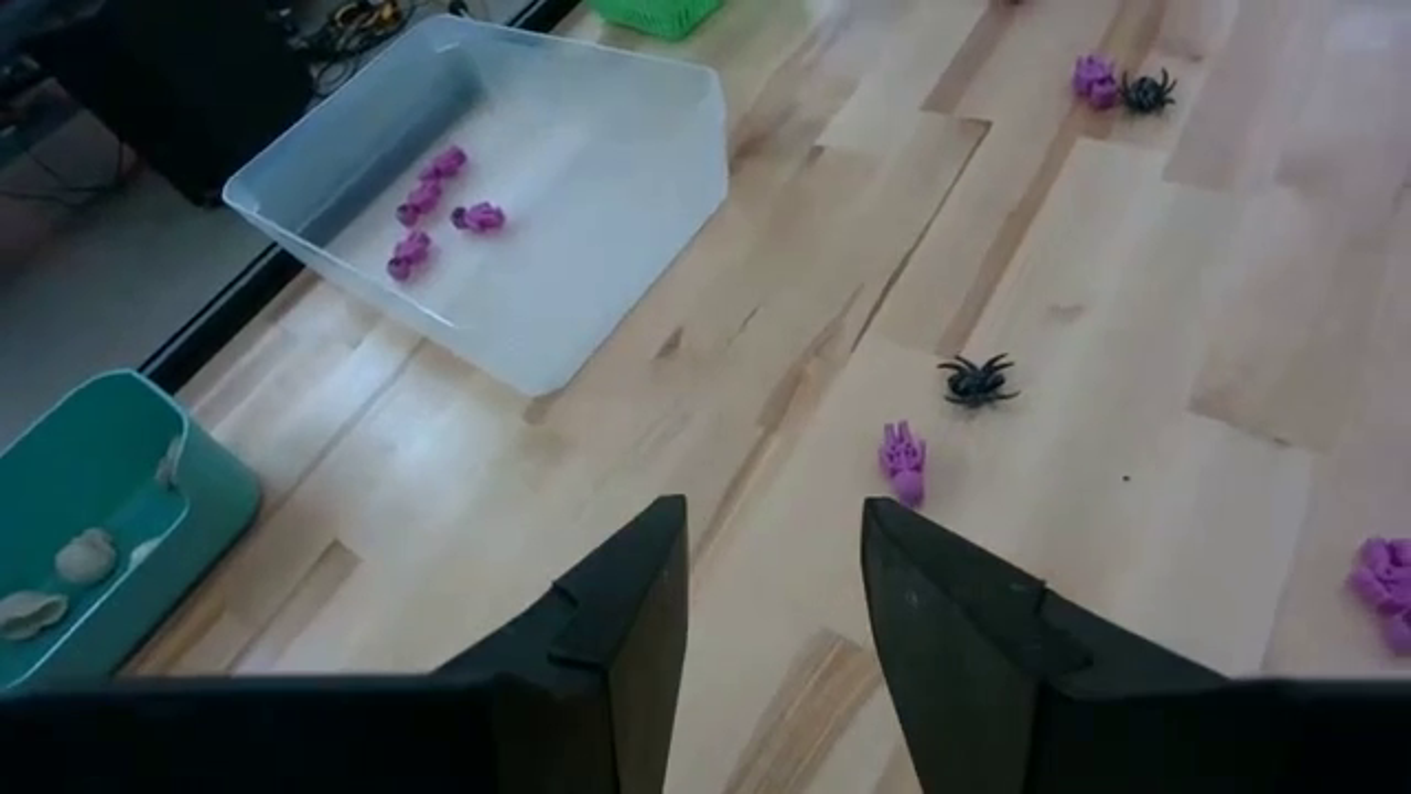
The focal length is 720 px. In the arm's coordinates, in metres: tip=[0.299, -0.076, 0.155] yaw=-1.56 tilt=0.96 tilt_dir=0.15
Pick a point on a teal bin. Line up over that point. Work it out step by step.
Teal bin: pixel (133, 477)
Going straight down, the gripper lands at: (834, 725)
Offset right in the picture: about -0.361 m
Offset up in the picture: about 0.134 m
Picture right, in the arm's axes = (cos(yaw), sin(yaw)) = (cos(-1.56), sin(-1.56)) = (0.011, -1.000)
Picture up, in the arm's axes = (-sin(yaw), cos(yaw)) = (1.000, 0.011)
Move = offset right * picture right + offset up * picture up = -0.361 * (0.011, -1.000) + 0.134 * (1.000, 0.011) = (0.130, 0.362) m
Target = tip + move = (0.299, -0.076) + (0.130, 0.362) = (0.429, 0.286) m
Distance to move = sqrt(0.130^2 + 0.362^2) = 0.385 m
Lined up before moving (within 0.02 m)? 0.385 >= 0.02, so no
